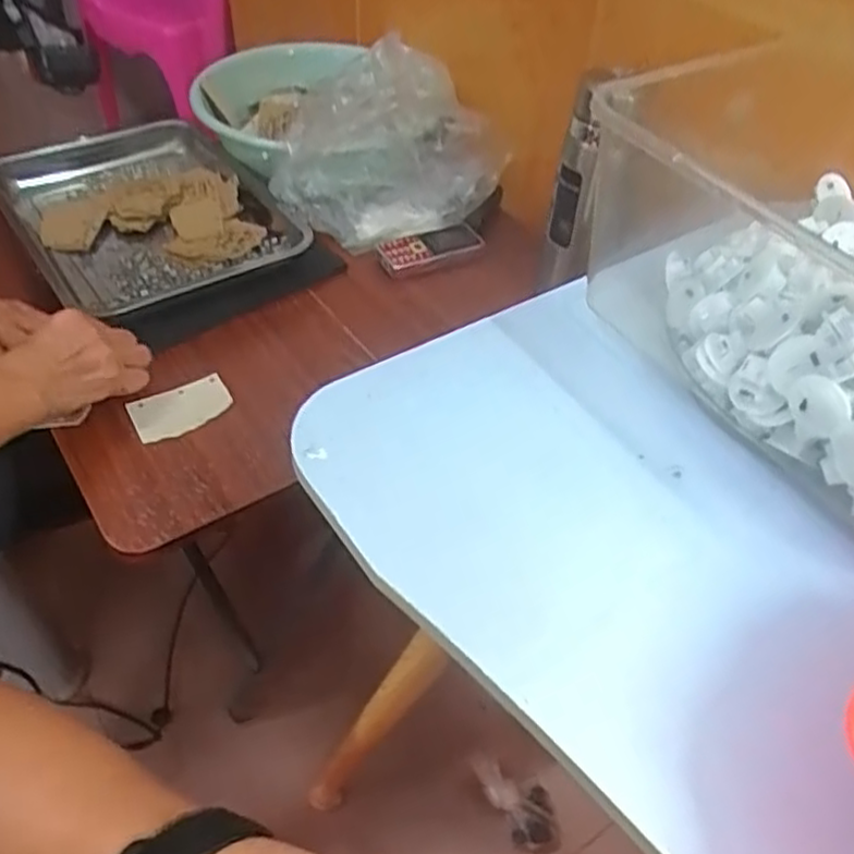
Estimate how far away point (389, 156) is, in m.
0.787
